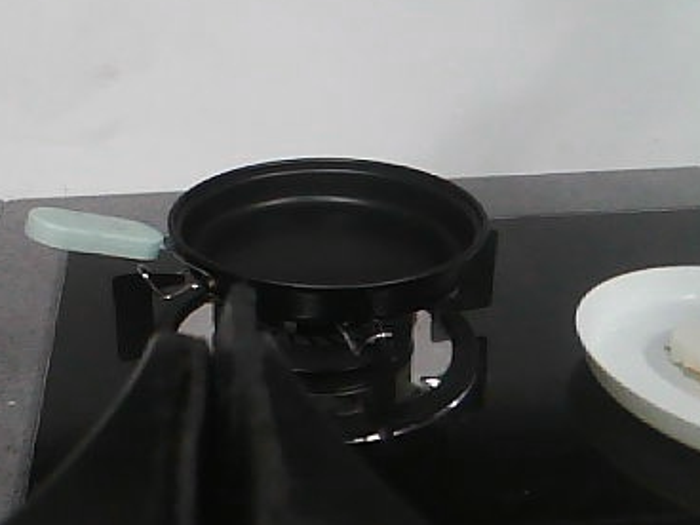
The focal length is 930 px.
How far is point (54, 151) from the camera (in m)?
0.76
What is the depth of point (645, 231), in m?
0.68
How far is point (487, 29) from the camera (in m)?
0.75
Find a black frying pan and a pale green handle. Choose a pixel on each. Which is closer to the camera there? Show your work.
Black frying pan: at (337, 240), depth ≈ 54.2 cm
Pale green handle: at (78, 231), depth ≈ 41.7 cm
Comparison: 41.7 < 54.2
Closer: pale green handle
